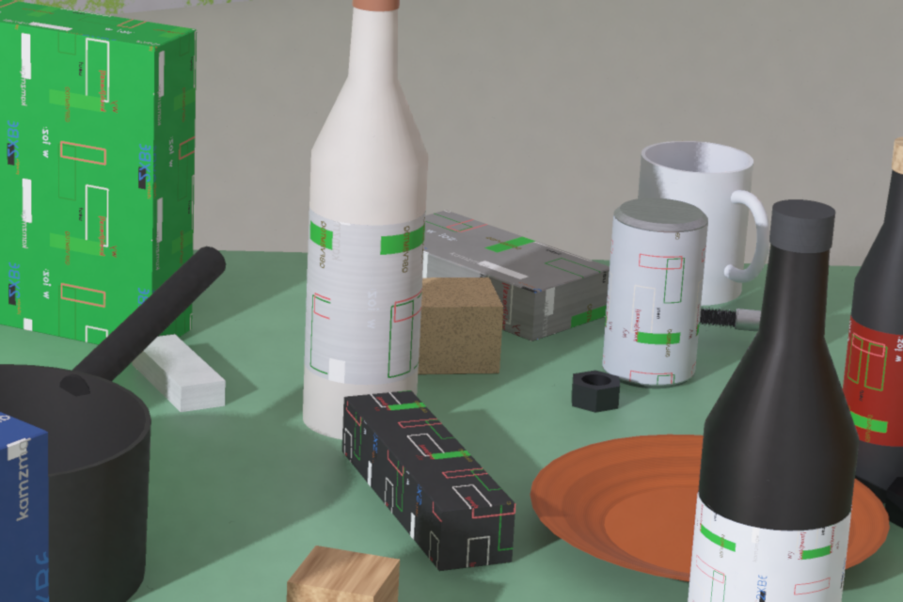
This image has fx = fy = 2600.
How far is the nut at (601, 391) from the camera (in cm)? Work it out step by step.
Real size ≈ 3.2 cm
Edge pixels: (572, 389), (619, 393)
Size in the image = √((619 - 572)² + (393 - 389)²) = 47 px
Distance from the camera = focal length · real size / size in the image = 2600 · 3.2 / 47 = 177.0 cm
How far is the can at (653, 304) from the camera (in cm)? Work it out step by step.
Real size ≈ 13.3 cm
Edge pixels: (646, 388), (662, 198)
Size in the image = √((662 - 646)² + (388 - 198)²) = 191 px
Distance from the camera = focal length · real size / size in the image = 2600 · 13.3 / 191 = 181.0 cm
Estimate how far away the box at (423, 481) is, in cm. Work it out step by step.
Real size ≈ 6.0 cm
Edge pixels: (389, 510), (464, 449)
Size in the image = √((464 - 389)² + (510 - 449)²) = 97 px
Distance from the camera = focal length · real size / size in the image = 2600 · 6.0 / 97 = 160.8 cm
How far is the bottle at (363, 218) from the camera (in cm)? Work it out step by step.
Real size ≈ 7.4 cm
Edge pixels: (309, 217), (424, 221)
Size in the image = √((424 - 309)² + (221 - 217)²) = 115 px
Distance from the camera = focal length · real size / size in the image = 2600 · 7.4 / 115 = 167.3 cm
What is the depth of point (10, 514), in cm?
121.4
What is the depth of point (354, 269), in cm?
166.8
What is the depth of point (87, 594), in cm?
144.4
